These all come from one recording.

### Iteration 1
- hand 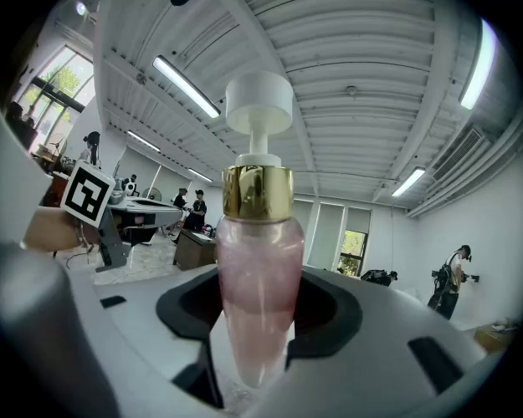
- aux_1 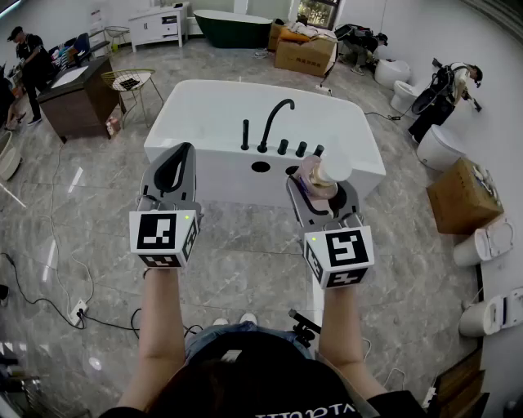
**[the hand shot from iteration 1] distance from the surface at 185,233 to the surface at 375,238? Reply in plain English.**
roughly 4.56 meters


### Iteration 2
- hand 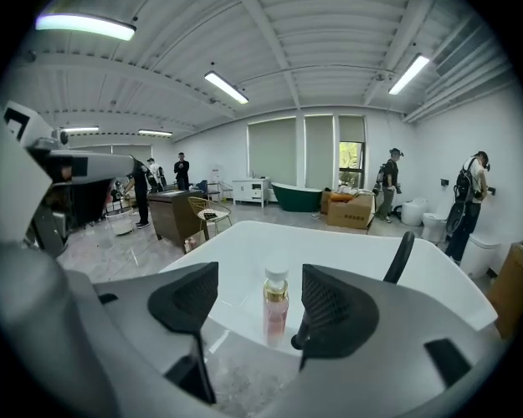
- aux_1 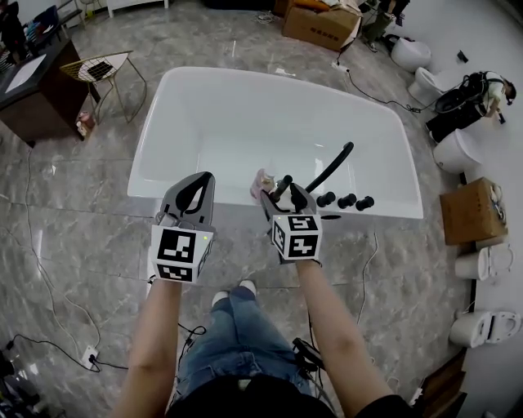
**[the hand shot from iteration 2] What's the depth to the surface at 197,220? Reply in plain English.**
Close to 1.55 meters.

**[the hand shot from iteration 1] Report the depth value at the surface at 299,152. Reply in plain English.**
Roughly 2.37 meters from the viewpoint.

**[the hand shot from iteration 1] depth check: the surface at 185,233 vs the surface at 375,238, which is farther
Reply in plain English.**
The surface at 375,238, it's more distant.

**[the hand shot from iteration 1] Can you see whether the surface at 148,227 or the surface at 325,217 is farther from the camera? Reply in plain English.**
I think the surface at 325,217.

